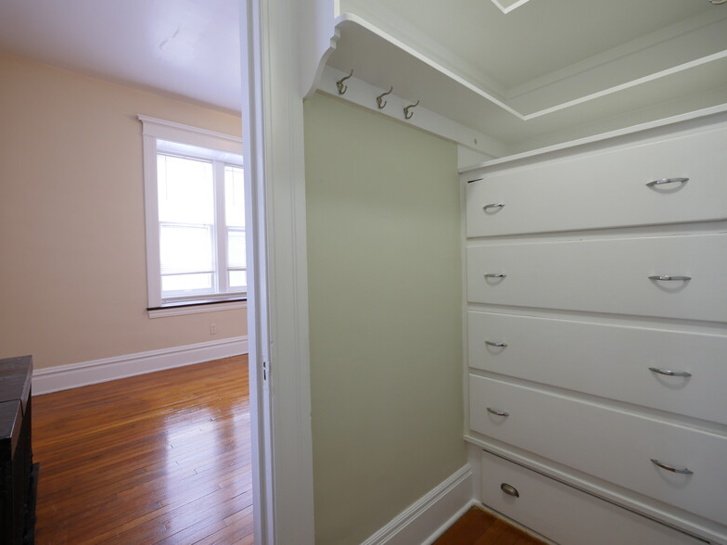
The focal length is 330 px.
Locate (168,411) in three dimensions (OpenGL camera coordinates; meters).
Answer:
(-1.46, -1.04, -2.52)

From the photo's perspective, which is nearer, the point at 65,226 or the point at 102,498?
the point at 102,498

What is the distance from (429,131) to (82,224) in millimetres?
3284

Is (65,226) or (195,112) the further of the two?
(195,112)

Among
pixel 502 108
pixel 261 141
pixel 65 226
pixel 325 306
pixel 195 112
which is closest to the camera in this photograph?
pixel 261 141

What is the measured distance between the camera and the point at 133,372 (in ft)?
10.8

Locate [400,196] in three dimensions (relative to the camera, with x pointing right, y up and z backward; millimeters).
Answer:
(142, 287, -1242)

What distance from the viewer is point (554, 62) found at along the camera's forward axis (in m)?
1.51

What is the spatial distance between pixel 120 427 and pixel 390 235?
2378 millimetres

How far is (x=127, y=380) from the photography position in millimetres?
3176

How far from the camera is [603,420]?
1.09 m

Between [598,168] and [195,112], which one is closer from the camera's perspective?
[598,168]

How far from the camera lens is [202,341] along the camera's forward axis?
3763 mm

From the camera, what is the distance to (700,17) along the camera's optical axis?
121 centimetres

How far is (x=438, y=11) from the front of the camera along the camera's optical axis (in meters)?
1.24

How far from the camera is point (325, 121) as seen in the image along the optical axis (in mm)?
1030

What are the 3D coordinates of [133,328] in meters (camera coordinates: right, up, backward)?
(-2.26, -0.55, -3.31)

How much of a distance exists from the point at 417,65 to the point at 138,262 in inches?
133

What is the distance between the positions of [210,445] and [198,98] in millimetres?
3349

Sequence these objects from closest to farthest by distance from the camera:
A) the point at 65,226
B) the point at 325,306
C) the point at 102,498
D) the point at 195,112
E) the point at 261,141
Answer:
the point at 261,141
the point at 325,306
the point at 102,498
the point at 65,226
the point at 195,112

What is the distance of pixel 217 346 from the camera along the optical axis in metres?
3.85

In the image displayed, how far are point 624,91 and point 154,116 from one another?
3881 millimetres

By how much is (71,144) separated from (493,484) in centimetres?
406
